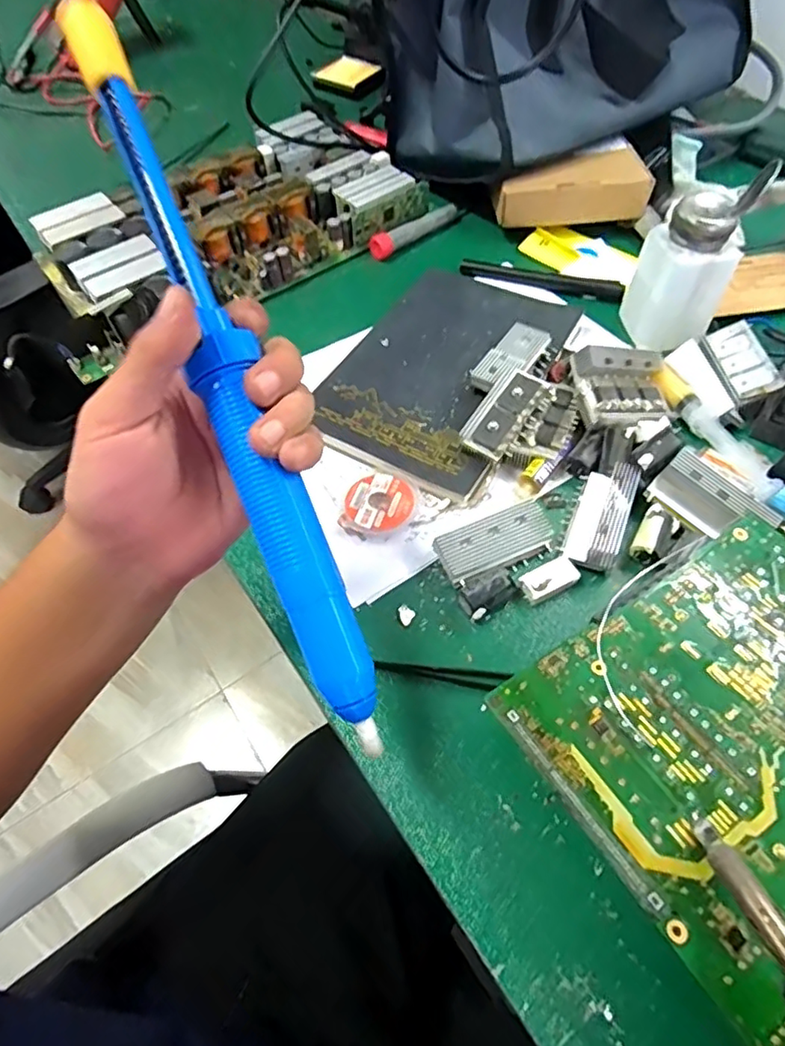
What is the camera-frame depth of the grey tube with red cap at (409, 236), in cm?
54.9
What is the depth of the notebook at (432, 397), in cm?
44.2
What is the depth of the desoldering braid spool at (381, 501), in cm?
38.1
